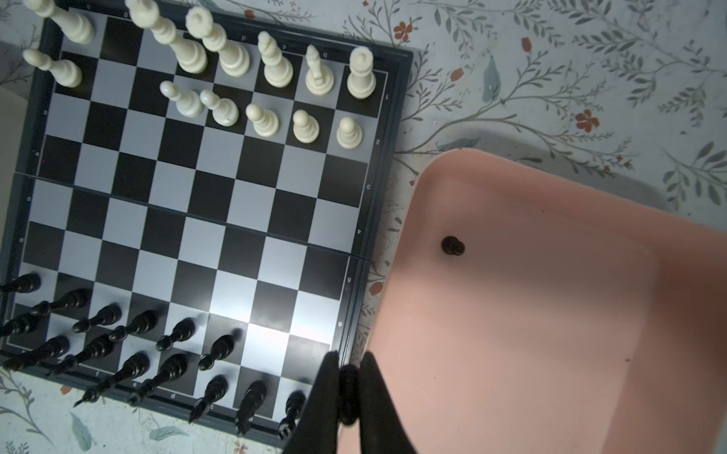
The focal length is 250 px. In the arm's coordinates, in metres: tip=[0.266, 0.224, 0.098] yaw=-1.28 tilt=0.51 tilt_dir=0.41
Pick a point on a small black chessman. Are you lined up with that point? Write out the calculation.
Small black chessman: pixel (348, 392)
Where the gripper would land: (347, 366)
Offset right in the image: about 0.001 m
Offset up in the image: about -0.002 m
Image right, in the arm's axes = (cos(yaw), sin(yaw)) = (cos(-1.28), sin(-1.28)) = (0.287, -0.958)
Image up, in the arm's axes = (-sin(yaw), cos(yaw)) = (0.958, 0.287)
Move = offset right * image right + offset up * image up = 0.001 * (0.287, -0.958) + (-0.002) * (0.958, 0.287) = (-0.002, -0.002) m
Target = tip + move = (0.266, 0.224) + (-0.002, -0.002) = (0.264, 0.222) m
Length of the move = sqrt((-0.002)^2 + (-0.002)^2) = 0.003 m
Lined up (within 0.02 m)? 0.003 < 0.02, so yes
